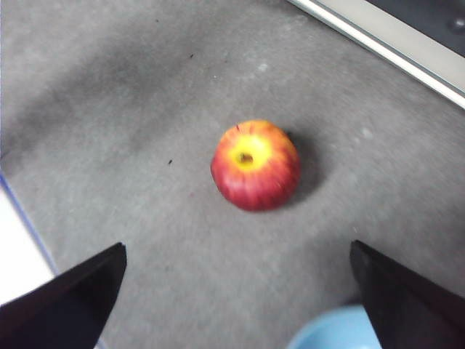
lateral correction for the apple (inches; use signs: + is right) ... +0.5
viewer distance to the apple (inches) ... 9.6
